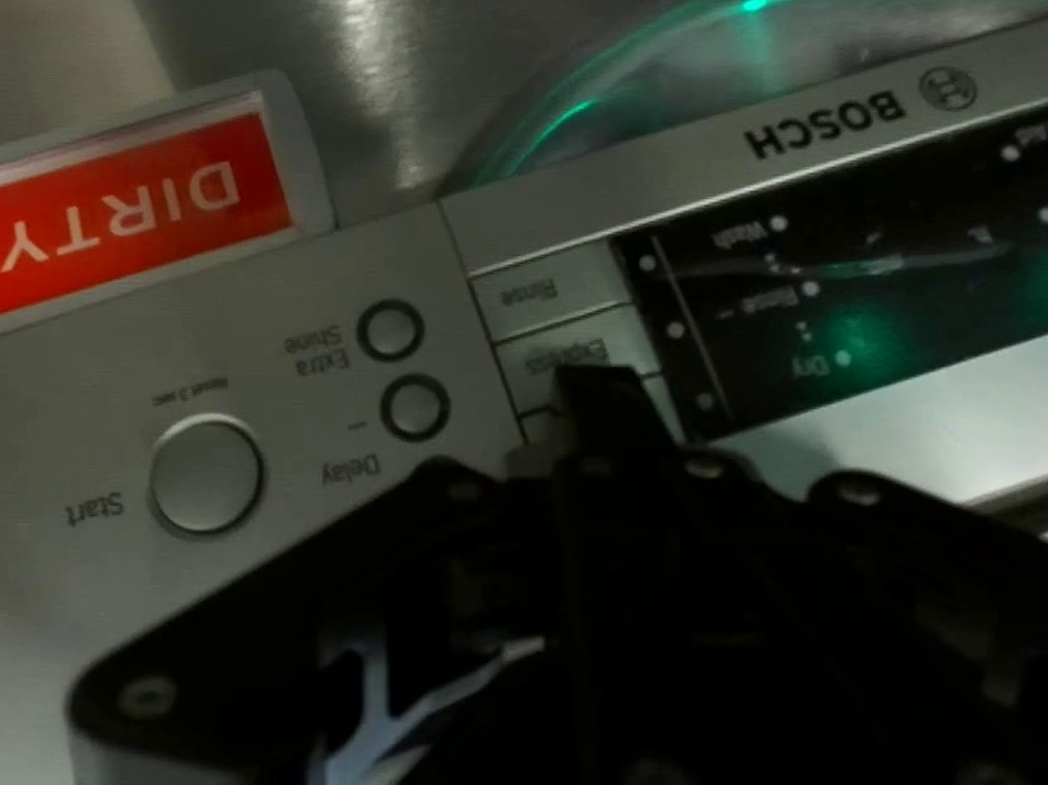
If x increases rightward in the image, is the image x of the round Start button seen at x=208, y=475 minus the image x of the Delay button seen at x=413, y=410 negative or positive?
=> negative
If you cropped rows off the bottom of the photo one at a time, which of the Delay button seen at x=413, y=410 or the black display would disappear first?
=> the Delay button
If the Delay button seen at x=413, y=410 should be pushed toward the black display, do the fingers go on its right or left side in the camera image?
=> left
Seen from the reverse side of a transparent slide of this photo, which side of the Extra Shine button seen at x=389, y=330 is the round Start button seen at x=208, y=475 on: left or right?
=> right
Which direction, left or right, should a viewer glance to move from the black display over to the Extra Shine button seen at x=389, y=330 in this picture?
=> left
